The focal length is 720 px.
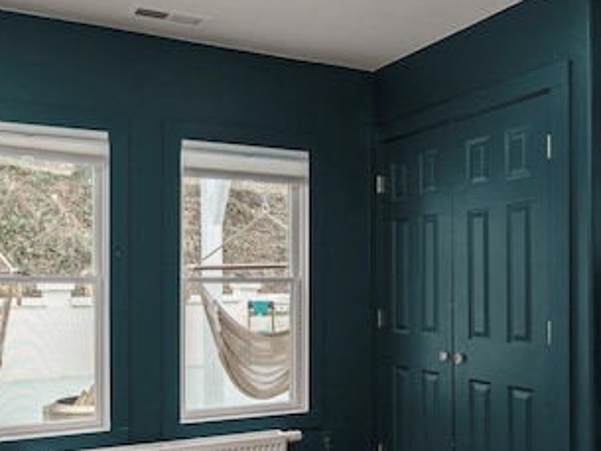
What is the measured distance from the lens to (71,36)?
3.58 m

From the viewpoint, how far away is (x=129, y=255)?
3588mm

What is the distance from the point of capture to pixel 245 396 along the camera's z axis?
3.93 meters

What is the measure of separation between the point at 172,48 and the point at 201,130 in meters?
0.44

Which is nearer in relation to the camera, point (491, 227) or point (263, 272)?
point (491, 227)

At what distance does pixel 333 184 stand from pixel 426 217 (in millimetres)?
631

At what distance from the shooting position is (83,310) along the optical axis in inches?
139

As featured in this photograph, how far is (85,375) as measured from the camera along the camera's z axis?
3498mm

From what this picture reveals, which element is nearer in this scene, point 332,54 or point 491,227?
point 491,227

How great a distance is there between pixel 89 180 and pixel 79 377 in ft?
3.24

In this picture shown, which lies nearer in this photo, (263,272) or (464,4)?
(464,4)

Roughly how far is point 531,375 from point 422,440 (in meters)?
0.89

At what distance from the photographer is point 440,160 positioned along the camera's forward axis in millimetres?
3774

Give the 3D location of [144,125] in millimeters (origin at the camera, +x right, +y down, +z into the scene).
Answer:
(-795, -502, 3709)

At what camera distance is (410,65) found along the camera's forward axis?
406 cm

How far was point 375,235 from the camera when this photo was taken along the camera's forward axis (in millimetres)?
4272

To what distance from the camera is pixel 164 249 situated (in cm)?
368

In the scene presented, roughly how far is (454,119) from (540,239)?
2.76 ft

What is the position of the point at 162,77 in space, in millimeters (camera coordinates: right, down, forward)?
(-713, -750, 3778)

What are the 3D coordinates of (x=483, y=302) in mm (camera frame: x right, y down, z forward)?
(875, 373, 3417)

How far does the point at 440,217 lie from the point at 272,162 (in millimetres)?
998
